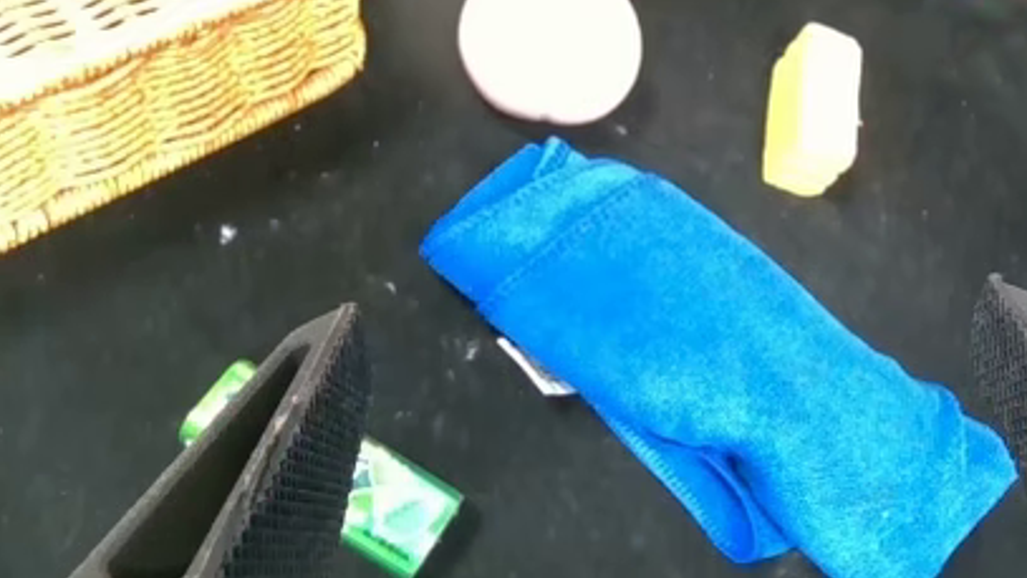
approx. length of the blue towel: 20 cm
the blue towel grasp width: 8 cm
depth to the blue towel: 25 cm
